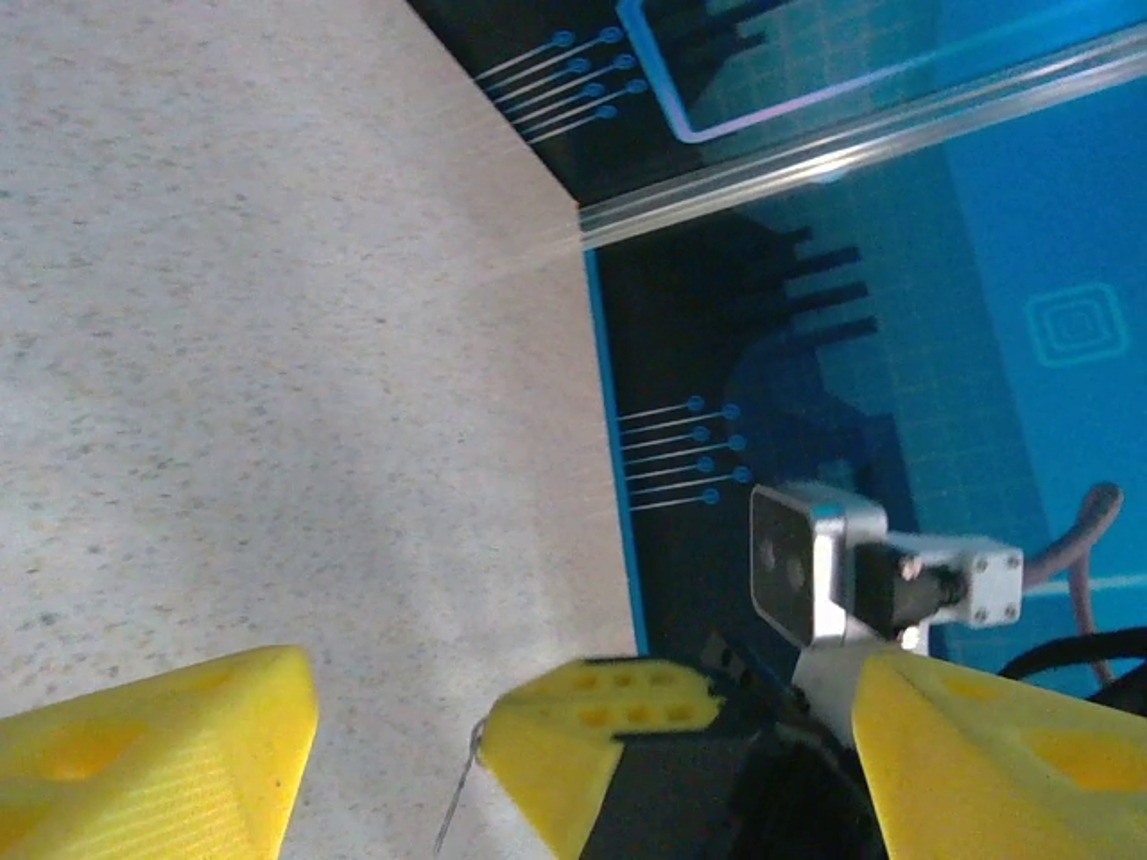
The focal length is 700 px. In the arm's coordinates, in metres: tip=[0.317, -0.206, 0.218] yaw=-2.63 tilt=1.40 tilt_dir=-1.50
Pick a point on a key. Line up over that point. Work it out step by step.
Key: pixel (456, 798)
Going straight down, the gripper lands: left of the image
Offset right in the image ≈ 0.294 m
Offset up in the image ≈ 0.034 m
Image right, in the arm's axes = (cos(yaw), sin(yaw)) = (cos(-2.63), sin(-2.63)) = (-0.872, -0.490)
Image up, in the arm's axes = (-sin(yaw), cos(yaw)) = (0.490, -0.872)
Move = offset right × image right + offset up × image up = 0.294 × (-0.872, -0.490) + 0.034 × (0.490, -0.872) = (-0.240, -0.174) m
Target = tip + move = (0.317, -0.206) + (-0.240, -0.174) = (0.077, -0.380) m
Distance to move = √((-0.240)² + (-0.174)²) = 0.296 m
Lined up before moving (within 0.02 m)? 0.296 ≥ 0.02, so no
